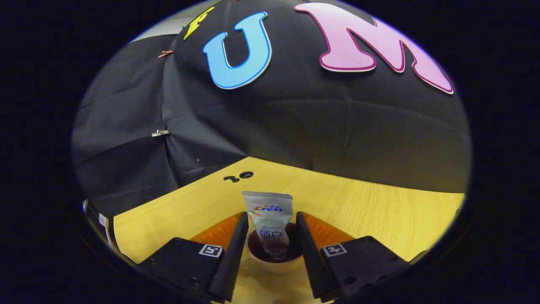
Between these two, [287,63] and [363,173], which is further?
[363,173]

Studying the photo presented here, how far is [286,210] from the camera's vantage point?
0.117m

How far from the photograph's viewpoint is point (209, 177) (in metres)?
0.509

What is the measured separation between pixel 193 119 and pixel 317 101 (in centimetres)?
58.2

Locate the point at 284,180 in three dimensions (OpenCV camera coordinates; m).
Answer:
(0.045, 0.087, 0.428)

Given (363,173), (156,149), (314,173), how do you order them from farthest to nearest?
(156,149)
(314,173)
(363,173)

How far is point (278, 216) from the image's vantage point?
11.6cm

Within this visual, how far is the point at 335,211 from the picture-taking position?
0.255 m

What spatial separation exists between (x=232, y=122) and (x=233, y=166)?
8.33 inches

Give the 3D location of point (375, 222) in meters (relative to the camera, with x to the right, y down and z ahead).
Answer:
(0.219, 0.158, 0.187)

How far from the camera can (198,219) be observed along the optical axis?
0.287 m

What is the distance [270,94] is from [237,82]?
123mm

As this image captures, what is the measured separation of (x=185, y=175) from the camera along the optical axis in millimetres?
752

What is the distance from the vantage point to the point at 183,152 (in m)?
0.705

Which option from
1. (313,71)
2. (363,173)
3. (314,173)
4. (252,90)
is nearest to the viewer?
(313,71)

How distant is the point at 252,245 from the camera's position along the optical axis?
0.123 m

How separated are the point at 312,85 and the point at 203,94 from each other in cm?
45.5

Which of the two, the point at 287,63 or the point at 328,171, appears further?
the point at 328,171

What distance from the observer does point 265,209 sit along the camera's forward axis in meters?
0.118

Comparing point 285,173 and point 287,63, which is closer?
point 287,63

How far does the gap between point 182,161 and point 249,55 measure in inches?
29.97

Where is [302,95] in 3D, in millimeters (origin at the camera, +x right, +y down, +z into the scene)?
(77, -164, 291)

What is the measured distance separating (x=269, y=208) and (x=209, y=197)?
1.119ft
